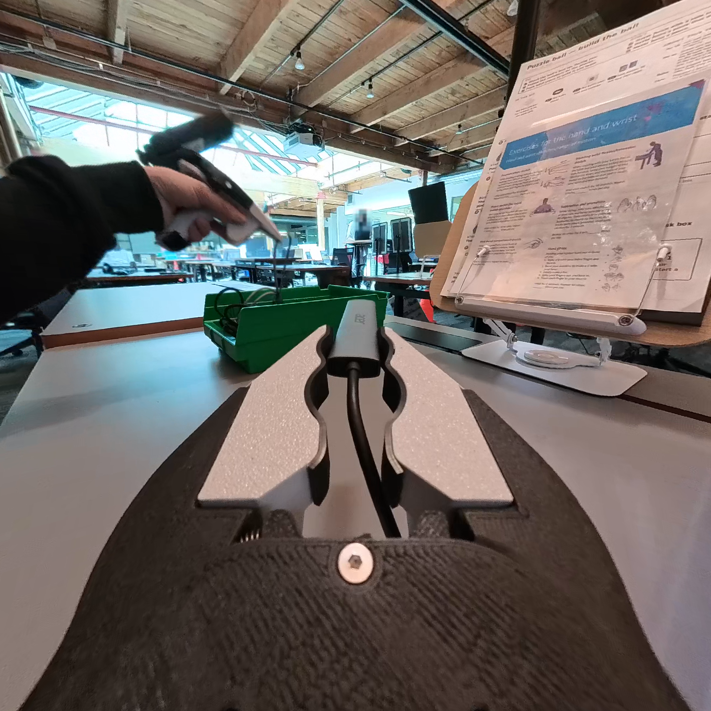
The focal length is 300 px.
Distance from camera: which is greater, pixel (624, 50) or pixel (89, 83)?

Pixel (89, 83).

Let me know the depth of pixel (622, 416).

32.7 centimetres.

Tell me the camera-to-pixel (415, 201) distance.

201.4 centimetres.

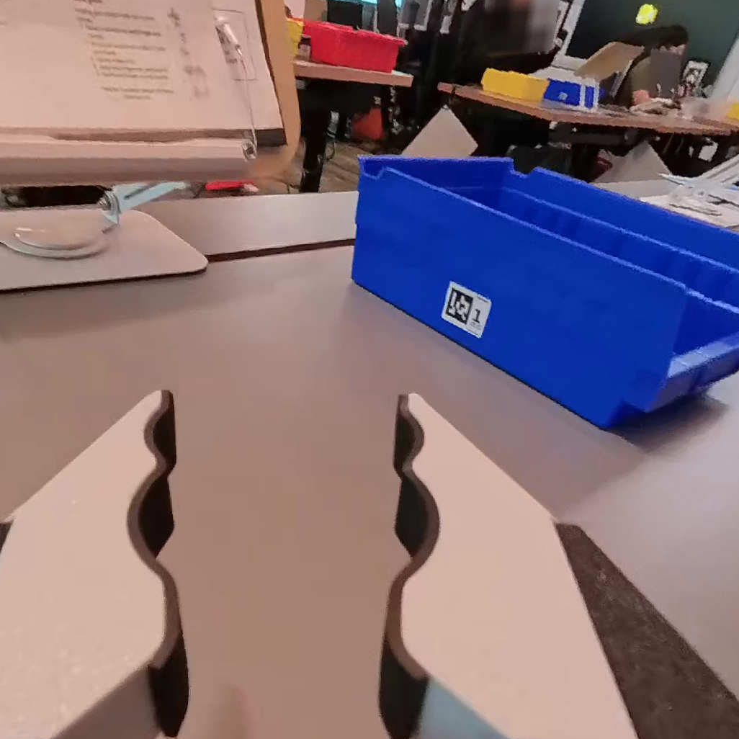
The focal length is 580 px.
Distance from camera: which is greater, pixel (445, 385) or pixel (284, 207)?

Pixel (284, 207).

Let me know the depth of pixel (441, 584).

8.1 centimetres.

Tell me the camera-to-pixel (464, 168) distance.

61.3 centimetres.

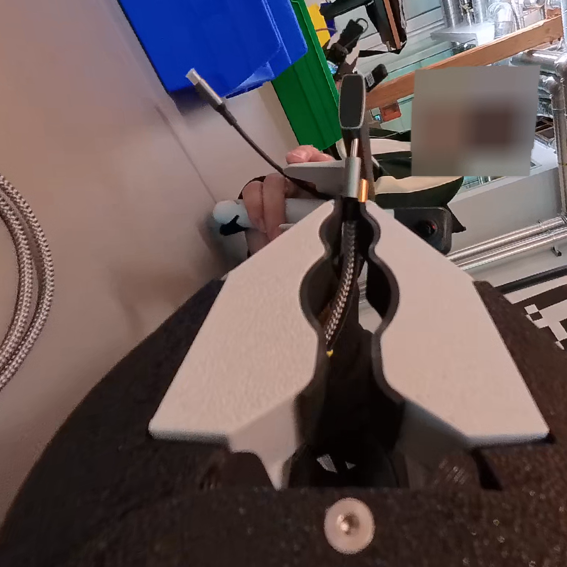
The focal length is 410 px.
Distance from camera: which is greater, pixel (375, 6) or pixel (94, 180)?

Pixel (375, 6).

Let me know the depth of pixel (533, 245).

365.0 centimetres.

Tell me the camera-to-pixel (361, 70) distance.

420.8 centimetres.

